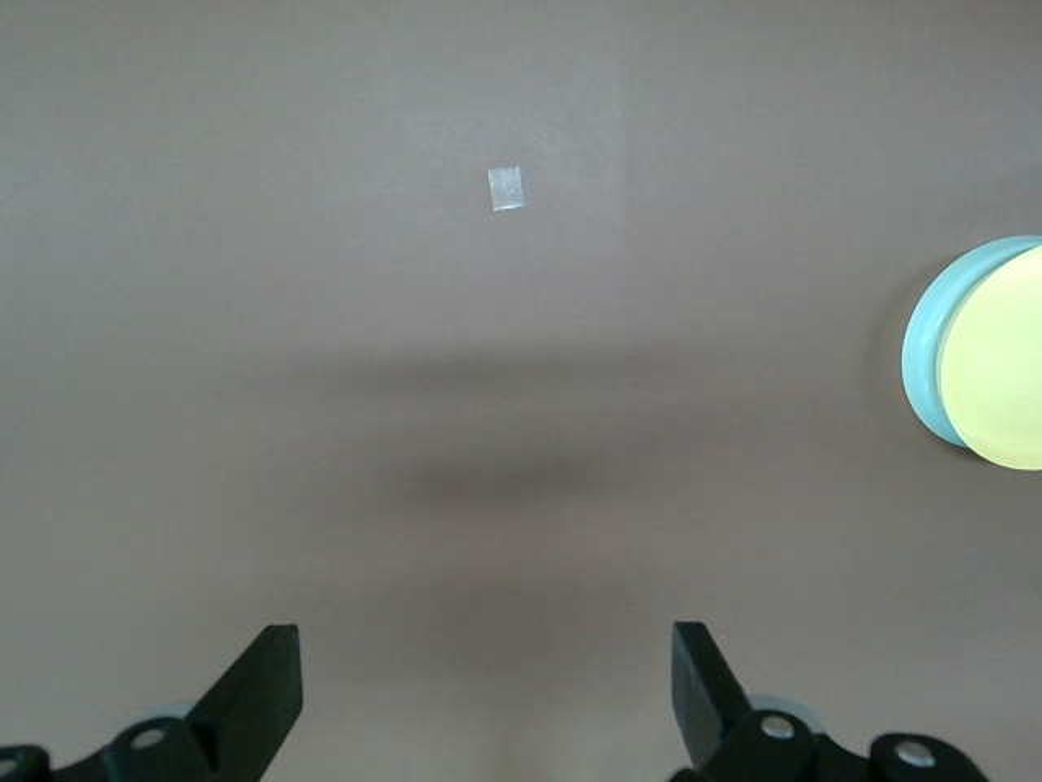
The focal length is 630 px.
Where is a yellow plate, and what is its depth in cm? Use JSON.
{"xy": [989, 373], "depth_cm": 49.7}
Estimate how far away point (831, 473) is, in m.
0.545
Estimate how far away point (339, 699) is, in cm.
58.0
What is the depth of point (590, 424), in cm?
52.9
